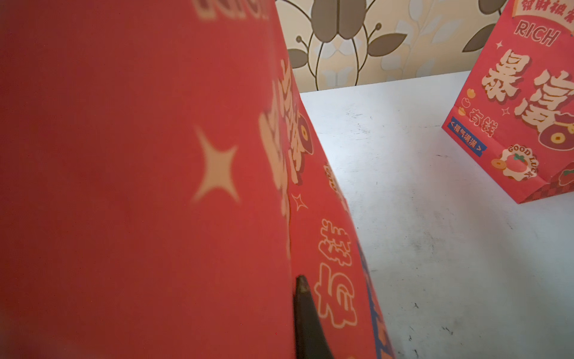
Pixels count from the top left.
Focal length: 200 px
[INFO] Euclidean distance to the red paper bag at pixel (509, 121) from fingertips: 0.444 m.
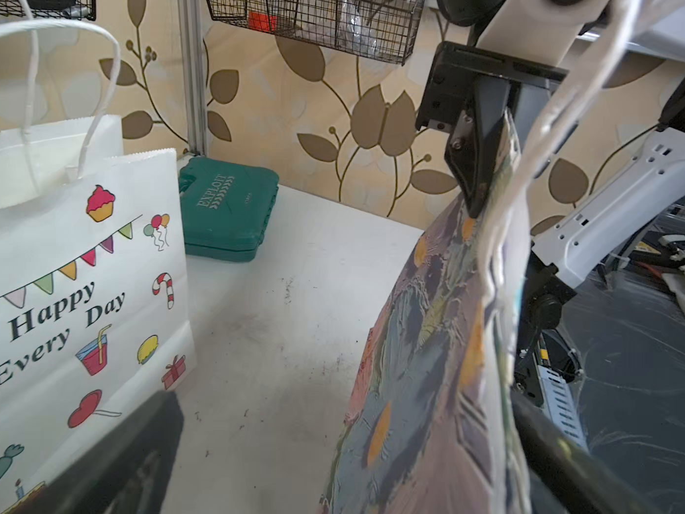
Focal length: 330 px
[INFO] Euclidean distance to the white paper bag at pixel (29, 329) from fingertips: 0.232 m.
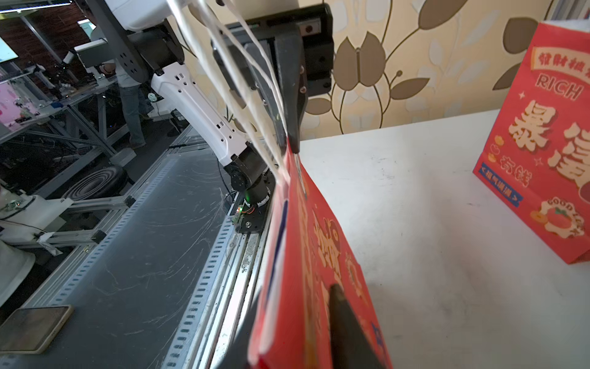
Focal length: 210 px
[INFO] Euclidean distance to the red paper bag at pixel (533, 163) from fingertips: 0.439 m.
